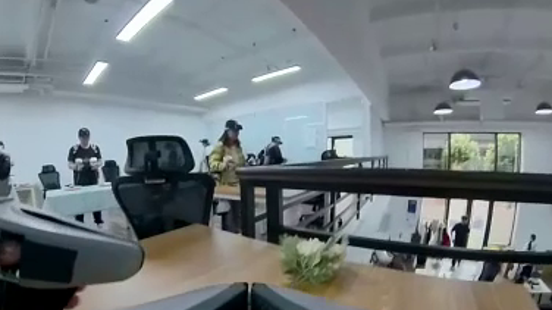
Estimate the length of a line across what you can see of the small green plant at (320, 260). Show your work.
True size ≈ 16.1 cm
Opposite edges: (282, 260), (342, 260)
Size in pixels = 342 − 282 = 60 px
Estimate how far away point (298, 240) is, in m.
0.607
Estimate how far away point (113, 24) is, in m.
3.239
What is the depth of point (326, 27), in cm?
185.0
